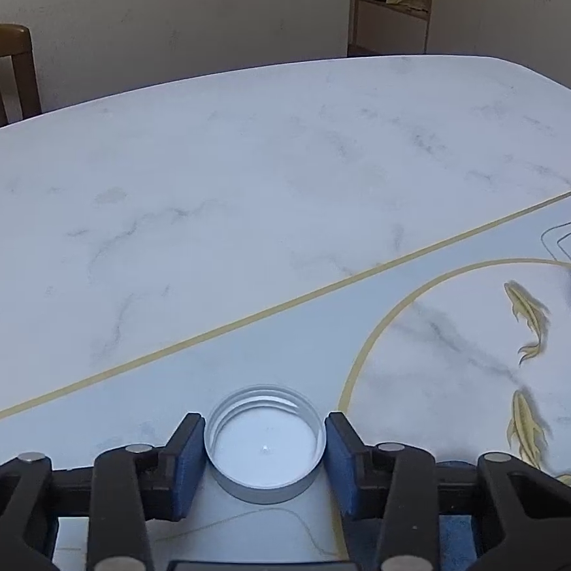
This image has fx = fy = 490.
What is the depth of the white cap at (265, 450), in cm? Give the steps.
Real span ≈ 4.0 cm
Edges: (265, 385), (265, 504)
Span in pixels = 504 − 385 = 119 px
Depth = focal length × real span / span in pixels = 490 × 4.0 / 119 = 16.5 cm
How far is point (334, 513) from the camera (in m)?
0.151
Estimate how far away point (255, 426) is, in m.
0.160
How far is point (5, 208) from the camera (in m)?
0.282
